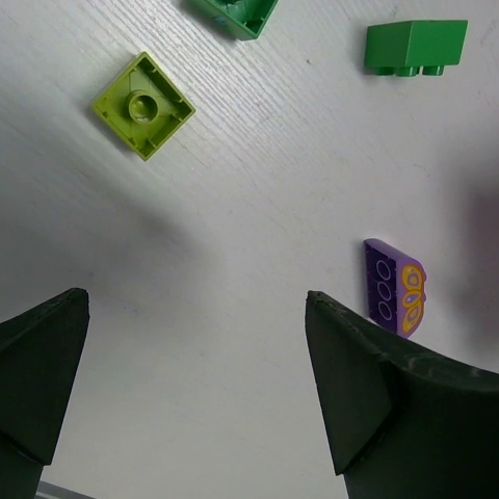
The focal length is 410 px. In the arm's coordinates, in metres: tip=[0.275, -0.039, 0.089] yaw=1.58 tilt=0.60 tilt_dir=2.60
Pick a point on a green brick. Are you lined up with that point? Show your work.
Green brick: pixel (405, 47)
Where the gripper would land if lowered vertically: (151, 233)
Offset right in the image ≈ 0.115 m
Offset up in the image ≈ 0.089 m
Image right, in the arm's axes = (cos(yaw), sin(yaw)) = (cos(1.58), sin(1.58)) = (-0.009, 1.000)
Image up, in the arm's axes = (-sin(yaw), cos(yaw)) = (-1.000, -0.009)
Move = offset right × image right + offset up × image up = 0.115 × (-0.009, 1.000) + 0.089 × (-1.000, -0.009) = (-0.090, 0.114) m
Goal = tip + move = (0.275, -0.039) + (-0.090, 0.114) = (0.185, 0.075) m
Length of the move = √((-0.090)² + 0.114²) = 0.145 m
Lined up (within 0.02 m)? 0.145 ≥ 0.02, so no
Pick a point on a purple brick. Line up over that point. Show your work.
Purple brick: pixel (396, 276)
Where the gripper would land if lowered vertically: (151, 233)
Offset right in the image ≈ 0.136 m
Offset up in the image ≈ -0.031 m
Image right, in the arm's axes = (cos(yaw), sin(yaw)) = (cos(1.58), sin(1.58)) = (-0.009, 1.000)
Image up, in the arm's axes = (-sin(yaw), cos(yaw)) = (-1.000, -0.009)
Move = offset right × image right + offset up × image up = 0.136 × (-0.009, 1.000) + (-0.031) × (-1.000, -0.009) = (0.030, 0.136) m
Goal = tip + move = (0.275, -0.039) + (0.030, 0.136) = (0.305, 0.097) m
Length of the move = √(0.030² + 0.136²) = 0.139 m
Already lined up (within 0.02 m)? 0.139 ≥ 0.02, so no
